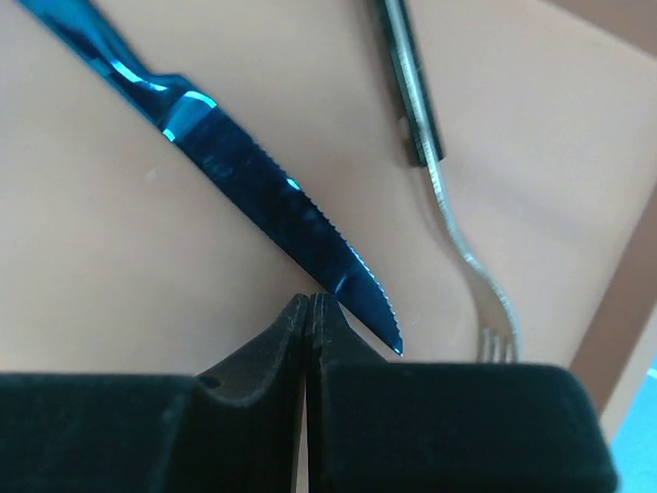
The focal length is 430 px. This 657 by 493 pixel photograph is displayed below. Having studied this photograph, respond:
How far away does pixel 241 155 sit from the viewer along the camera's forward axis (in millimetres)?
143

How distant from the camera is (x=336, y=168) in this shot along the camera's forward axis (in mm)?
146

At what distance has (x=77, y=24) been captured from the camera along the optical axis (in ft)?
0.45

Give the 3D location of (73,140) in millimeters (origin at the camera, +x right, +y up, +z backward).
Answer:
(-85, 35, -145)

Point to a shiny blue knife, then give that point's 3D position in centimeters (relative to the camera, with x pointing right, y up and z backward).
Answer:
(255, 182), at (-2.4, 2.1, -14.4)

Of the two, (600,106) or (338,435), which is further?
(600,106)

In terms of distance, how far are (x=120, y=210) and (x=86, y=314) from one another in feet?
0.13

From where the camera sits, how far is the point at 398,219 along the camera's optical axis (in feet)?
0.48

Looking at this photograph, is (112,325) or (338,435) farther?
(112,325)

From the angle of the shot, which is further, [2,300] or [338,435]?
[2,300]

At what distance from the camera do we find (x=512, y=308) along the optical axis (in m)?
0.15

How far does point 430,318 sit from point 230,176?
84 mm

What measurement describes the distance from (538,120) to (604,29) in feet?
0.11

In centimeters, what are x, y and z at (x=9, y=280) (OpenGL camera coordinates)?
(-11.1, -1.2, -15.0)

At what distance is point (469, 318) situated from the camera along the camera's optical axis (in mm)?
152

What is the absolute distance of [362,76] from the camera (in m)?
0.14

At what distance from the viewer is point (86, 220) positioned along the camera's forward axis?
14.8 centimetres

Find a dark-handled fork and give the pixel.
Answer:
(442, 205)

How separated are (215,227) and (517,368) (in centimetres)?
12.7
